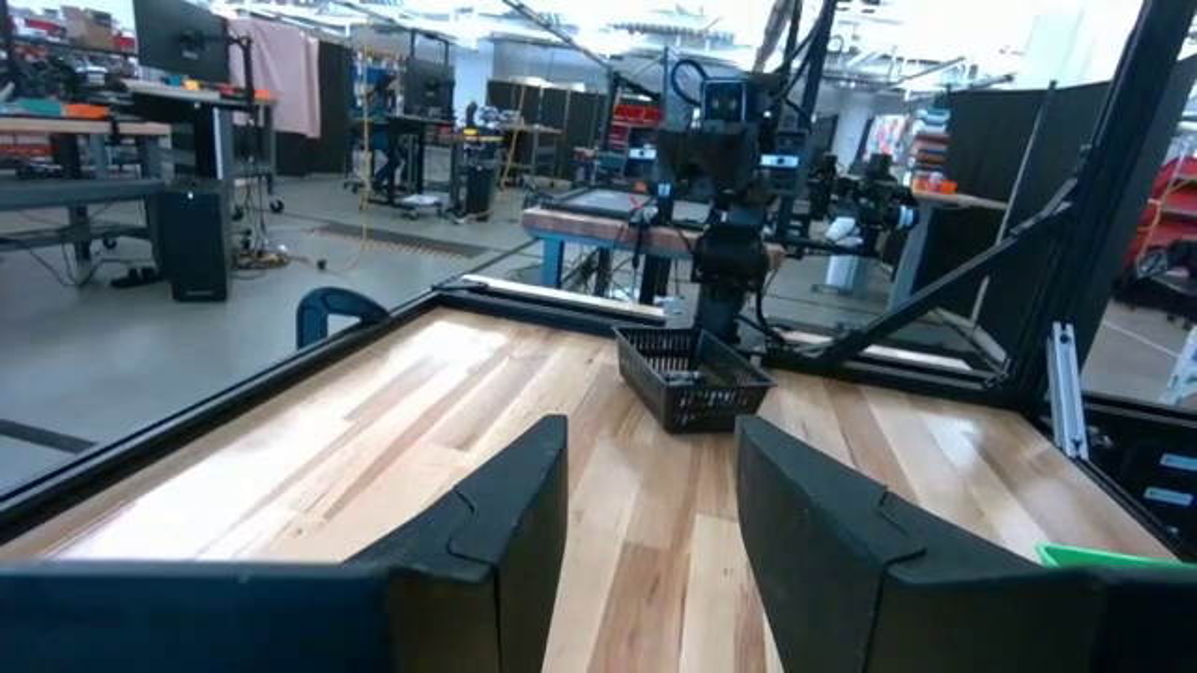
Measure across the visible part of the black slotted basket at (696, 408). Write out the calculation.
Actual size ≈ 14.8 cm
Edges: (626, 379), (773, 383)
Size in pixels = √((773 - 626)² + (383 - 379)²) = 147 px
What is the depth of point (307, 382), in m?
0.553
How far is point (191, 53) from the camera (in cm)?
369.7
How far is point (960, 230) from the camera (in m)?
3.697
